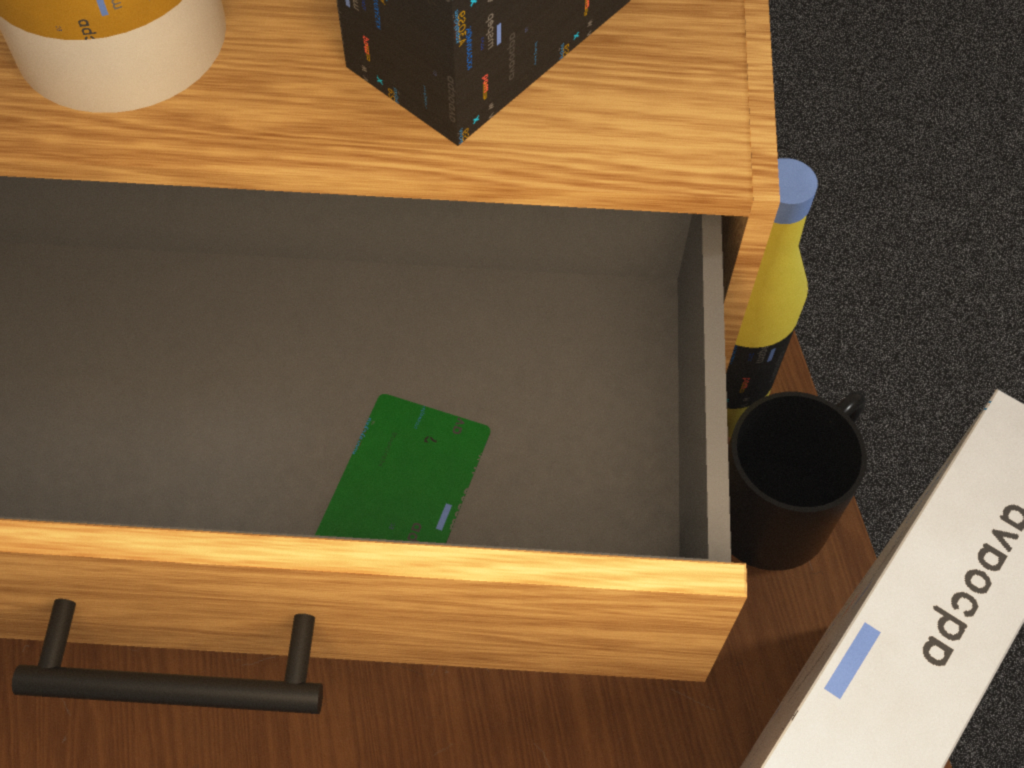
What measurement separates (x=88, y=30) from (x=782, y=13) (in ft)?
5.414

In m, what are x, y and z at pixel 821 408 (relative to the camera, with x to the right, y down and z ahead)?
(0.185, 0.015, 0.744)

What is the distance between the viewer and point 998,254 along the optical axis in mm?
1718

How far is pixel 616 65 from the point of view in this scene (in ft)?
1.699

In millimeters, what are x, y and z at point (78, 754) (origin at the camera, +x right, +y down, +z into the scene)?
(-251, 215, 722)

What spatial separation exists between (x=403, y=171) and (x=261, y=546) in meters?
0.159

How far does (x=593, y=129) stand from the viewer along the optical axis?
0.501 metres

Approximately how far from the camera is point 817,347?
1.640 metres

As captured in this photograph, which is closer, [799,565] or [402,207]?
[402,207]

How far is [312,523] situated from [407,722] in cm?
24.4

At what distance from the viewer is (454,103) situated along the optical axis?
0.474 m

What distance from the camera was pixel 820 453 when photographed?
0.780 m

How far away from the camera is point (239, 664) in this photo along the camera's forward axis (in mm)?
749

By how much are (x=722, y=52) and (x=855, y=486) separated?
11.59 inches

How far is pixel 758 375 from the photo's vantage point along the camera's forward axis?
29.91 inches

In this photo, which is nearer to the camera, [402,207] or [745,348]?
[402,207]

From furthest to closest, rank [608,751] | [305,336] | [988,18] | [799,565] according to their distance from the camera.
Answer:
[988,18] > [799,565] > [608,751] > [305,336]
